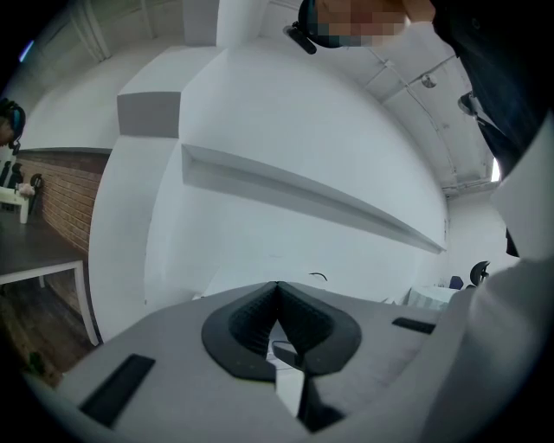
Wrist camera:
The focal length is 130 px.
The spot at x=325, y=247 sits eighty centimetres from the camera.
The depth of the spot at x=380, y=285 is ninety-five centimetres.
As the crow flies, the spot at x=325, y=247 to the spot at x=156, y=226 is ninety-one centimetres.
